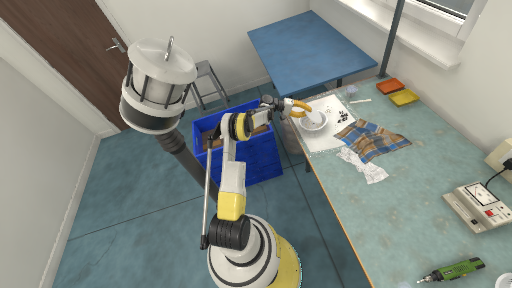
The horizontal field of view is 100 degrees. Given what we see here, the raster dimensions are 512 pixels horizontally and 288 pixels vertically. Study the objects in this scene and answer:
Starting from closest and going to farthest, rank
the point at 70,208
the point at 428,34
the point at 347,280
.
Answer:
the point at 428,34, the point at 347,280, the point at 70,208

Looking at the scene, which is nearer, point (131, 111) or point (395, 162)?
point (131, 111)

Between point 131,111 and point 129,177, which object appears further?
point 129,177

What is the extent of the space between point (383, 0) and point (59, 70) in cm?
302.1

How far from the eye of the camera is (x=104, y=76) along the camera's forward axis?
7.881ft

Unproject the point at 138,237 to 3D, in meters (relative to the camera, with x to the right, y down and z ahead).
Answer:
(-1.059, 0.843, 1.936)

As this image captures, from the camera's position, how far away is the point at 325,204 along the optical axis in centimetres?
175.2

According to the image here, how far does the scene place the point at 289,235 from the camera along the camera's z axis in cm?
166.6

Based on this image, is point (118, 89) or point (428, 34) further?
point (118, 89)

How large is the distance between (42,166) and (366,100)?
2.91m

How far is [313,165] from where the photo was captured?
44.63 inches

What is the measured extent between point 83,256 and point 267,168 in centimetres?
184.3

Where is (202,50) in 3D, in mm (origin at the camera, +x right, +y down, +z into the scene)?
(-608, -1063, 2442)

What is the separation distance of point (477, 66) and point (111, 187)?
305.6 cm

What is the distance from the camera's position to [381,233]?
873 millimetres

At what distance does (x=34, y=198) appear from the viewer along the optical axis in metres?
1.93

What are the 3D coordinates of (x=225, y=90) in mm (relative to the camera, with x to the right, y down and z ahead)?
(-409, -718, 2882)

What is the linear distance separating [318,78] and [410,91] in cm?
57.0

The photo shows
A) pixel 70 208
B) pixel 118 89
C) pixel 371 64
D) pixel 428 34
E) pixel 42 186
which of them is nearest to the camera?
pixel 428 34

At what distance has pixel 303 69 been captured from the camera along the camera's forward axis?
1.67m

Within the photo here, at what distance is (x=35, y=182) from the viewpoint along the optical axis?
1986 mm

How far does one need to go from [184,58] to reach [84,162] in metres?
2.89

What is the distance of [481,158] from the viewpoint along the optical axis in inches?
38.11
